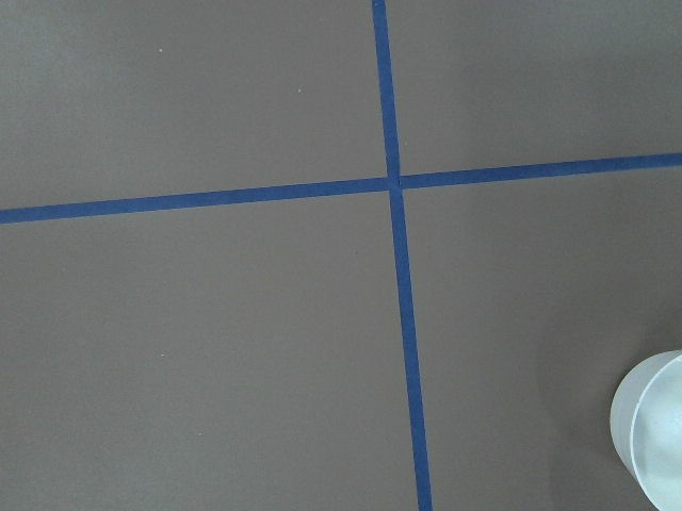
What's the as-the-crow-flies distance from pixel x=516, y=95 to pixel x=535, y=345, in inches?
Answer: 7.1 inches
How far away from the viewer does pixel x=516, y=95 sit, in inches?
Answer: 14.1 inches
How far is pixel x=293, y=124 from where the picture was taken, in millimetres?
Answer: 355 millimetres
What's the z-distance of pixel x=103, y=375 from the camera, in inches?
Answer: 13.6 inches
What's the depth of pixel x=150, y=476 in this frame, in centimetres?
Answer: 34.5 centimetres
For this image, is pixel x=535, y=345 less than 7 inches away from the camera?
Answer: nope
